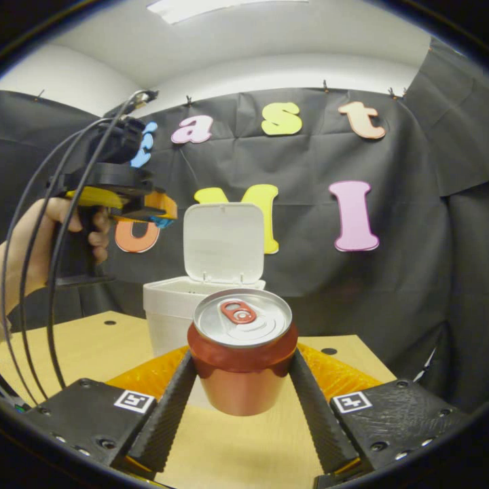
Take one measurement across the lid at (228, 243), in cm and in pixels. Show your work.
True size: about 19.3 cm
Edges: (183, 243), (263, 243)
Size in the image = 263 - 183 = 80 px
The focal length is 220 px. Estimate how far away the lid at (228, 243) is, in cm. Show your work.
Depth = focal length * true size / size in the image = 220 * 19.3 / 80 = 53.1 cm
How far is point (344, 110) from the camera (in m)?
0.728
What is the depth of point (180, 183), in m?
0.925
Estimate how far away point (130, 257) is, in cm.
92.0
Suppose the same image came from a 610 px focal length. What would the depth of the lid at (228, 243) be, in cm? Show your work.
Depth = focal length * true size / size in the image = 610 * 19.3 / 80 = 147.2 cm
